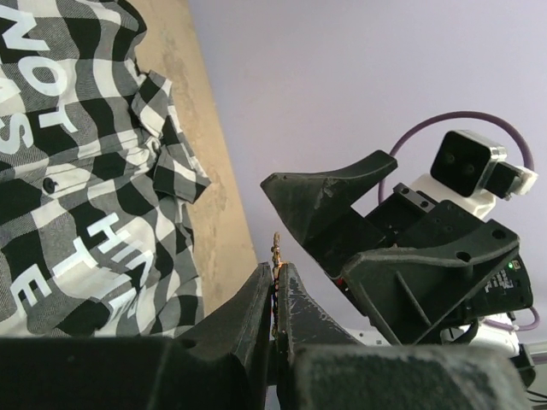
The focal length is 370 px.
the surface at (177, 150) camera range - 51.4 cm
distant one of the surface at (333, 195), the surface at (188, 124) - The surface at (188, 124)
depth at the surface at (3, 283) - 23.7 cm
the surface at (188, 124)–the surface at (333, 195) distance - 39.2 cm
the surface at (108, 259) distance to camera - 33.0 cm
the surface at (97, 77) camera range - 38.6 cm
